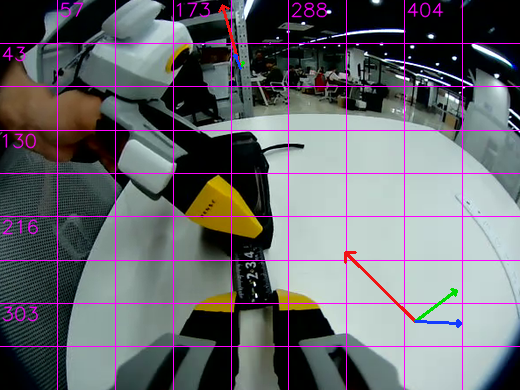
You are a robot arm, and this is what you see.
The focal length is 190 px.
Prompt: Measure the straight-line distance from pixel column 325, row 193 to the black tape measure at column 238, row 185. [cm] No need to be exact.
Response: 13 centimeters

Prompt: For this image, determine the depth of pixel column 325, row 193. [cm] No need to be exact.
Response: 22 centimeters

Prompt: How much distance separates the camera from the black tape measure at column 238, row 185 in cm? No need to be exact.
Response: 13 centimeters

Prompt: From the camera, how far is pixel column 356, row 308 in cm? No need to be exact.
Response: 11 centimeters

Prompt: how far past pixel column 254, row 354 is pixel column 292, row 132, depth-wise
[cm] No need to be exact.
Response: 30 centimeters

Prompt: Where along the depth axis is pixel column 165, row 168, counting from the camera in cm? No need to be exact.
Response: 9 centimeters

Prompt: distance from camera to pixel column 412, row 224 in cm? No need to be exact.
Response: 16 centimeters

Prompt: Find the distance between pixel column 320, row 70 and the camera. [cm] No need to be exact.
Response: 458 centimeters

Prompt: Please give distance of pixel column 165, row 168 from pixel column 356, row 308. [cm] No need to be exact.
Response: 16 centimeters

